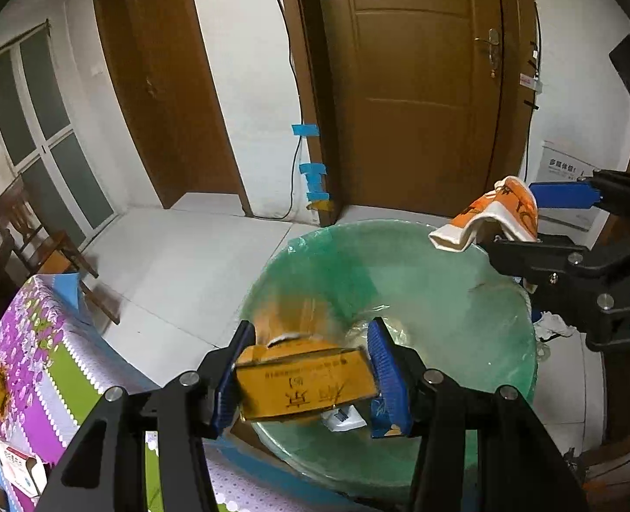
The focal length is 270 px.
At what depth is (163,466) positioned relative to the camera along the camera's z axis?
3.8cm

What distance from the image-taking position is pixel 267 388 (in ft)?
0.28

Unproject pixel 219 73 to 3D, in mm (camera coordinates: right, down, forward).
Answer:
(-451, -872, 995)

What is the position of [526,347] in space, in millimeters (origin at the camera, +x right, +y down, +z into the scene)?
(168, 71, 153)

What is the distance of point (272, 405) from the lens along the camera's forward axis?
8.1 centimetres

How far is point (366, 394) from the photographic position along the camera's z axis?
3.43 inches

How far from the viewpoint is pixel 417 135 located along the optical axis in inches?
44.90

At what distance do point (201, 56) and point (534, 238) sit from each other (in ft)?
4.72

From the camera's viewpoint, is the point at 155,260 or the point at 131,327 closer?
the point at 131,327

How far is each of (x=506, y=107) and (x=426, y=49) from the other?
1.460 feet

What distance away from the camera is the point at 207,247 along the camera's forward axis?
4.907 ft

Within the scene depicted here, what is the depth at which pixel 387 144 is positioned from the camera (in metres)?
1.23

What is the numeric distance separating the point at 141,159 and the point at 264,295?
2027 millimetres

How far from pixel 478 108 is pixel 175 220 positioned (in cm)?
201.9

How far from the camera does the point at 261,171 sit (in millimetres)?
1350

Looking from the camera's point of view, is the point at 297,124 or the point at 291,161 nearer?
the point at 297,124

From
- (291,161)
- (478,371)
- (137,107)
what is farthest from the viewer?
(137,107)

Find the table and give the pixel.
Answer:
(40, 345)

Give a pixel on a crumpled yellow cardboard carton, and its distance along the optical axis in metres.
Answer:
[306,386], 0.087 metres

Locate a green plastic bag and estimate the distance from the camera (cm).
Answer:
(419,288), 29.7 cm
